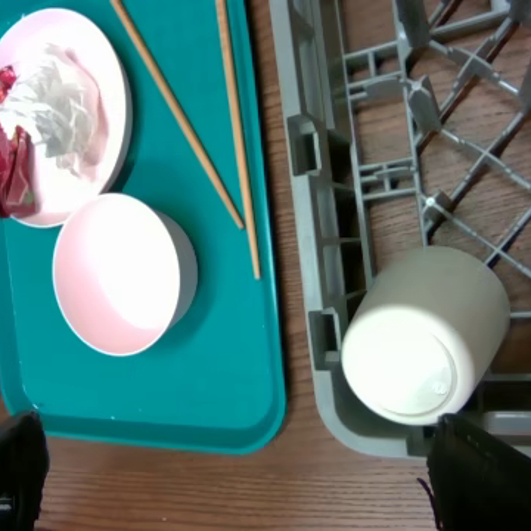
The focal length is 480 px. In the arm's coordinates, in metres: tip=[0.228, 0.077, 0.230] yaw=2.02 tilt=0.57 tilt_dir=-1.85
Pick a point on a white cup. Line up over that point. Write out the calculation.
White cup: at (428, 326)
Going straight down, the gripper lands at: (361, 327)
Offset right in the picture ≈ 0.028 m
Offset up in the picture ≈ 0.002 m
Picture right, in the arm's axes = (cos(yaw), sin(yaw)) = (cos(2.02), sin(2.02)) = (-0.434, 0.901)
Picture up, in the arm's axes = (-sin(yaw), cos(yaw)) = (-0.901, -0.434)
Move = offset right × picture right + offset up × picture up = 0.028 × (-0.434, 0.901) + 0.002 × (-0.901, -0.434) = (-0.014, 0.024) m
Goal = tip + move = (0.228, 0.077) + (-0.014, 0.024) = (0.214, 0.101) m
Length of the move = √((-0.014)² + 0.024²) = 0.028 m
Lined up already (within 0.02 m)? 0.028 ≥ 0.02, so no
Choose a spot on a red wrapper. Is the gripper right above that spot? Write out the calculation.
Red wrapper: at (2, 152)
Going straight down, the gripper lands at: (361, 327)
Offset right in the picture ≈ -0.342 m
Offset up in the picture ≈ 0.111 m
Picture right, in the arm's axes = (cos(yaw), sin(yaw)) = (cos(2.02), sin(2.02)) = (-0.434, 0.901)
Picture up, in the arm's axes = (-sin(yaw), cos(yaw)) = (-0.901, -0.434)
Move = offset right × picture right + offset up × picture up = -0.342 × (-0.434, 0.901) + 0.111 × (-0.901, -0.434) = (0.048, -0.356) m
Goal = tip + move = (0.228, 0.077) + (0.048, -0.356) = (0.276, -0.279) m
Length of the move = √(0.048² + (-0.356)²) = 0.359 m
Lined up (within 0.02 m)? 0.359 ≥ 0.02, so no
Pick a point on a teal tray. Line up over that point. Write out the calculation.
Teal tray: at (192, 396)
Going straight down, the gripper lands at: (361, 327)
Offset right in the picture ≈ -0.155 m
Offset up in the picture ≈ -0.091 m
Picture right, in the arm's axes = (cos(yaw), sin(yaw)) = (cos(2.02), sin(2.02)) = (-0.434, 0.901)
Picture up, in the arm's axes = (-sin(yaw), cos(yaw)) = (-0.901, -0.434)
Move = offset right × picture right + offset up × picture up = -0.155 × (-0.434, 0.901) + (-0.091) × (-0.901, -0.434) = (0.149, -0.100) m
Goal = tip + move = (0.228, 0.077) + (0.149, -0.100) = (0.377, -0.023) m
Length of the move = √(0.149² + (-0.100)²) = 0.179 m
Lined up already (within 0.02 m)? 0.179 ≥ 0.02, so no
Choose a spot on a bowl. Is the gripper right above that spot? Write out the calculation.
Bowl: at (124, 251)
Going straight down, the gripper lands at: (361, 327)
Offset right in the picture ≈ -0.211 m
Offset up in the picture ≈ 0.024 m
Picture right, in the arm's axes = (cos(yaw), sin(yaw)) = (cos(2.02), sin(2.02)) = (-0.434, 0.901)
Picture up, in the arm's axes = (-sin(yaw), cos(yaw)) = (-0.901, -0.434)
Move = offset right × picture right + offset up × picture up = -0.211 × (-0.434, 0.901) + 0.024 × (-0.901, -0.434) = (0.070, -0.201) m
Goal = tip + move = (0.228, 0.077) + (0.070, -0.201) = (0.298, -0.124) m
Length of the move = √(0.070² + (-0.201)²) = 0.213 m
Lined up (within 0.02 m)? 0.213 ≥ 0.02, so no
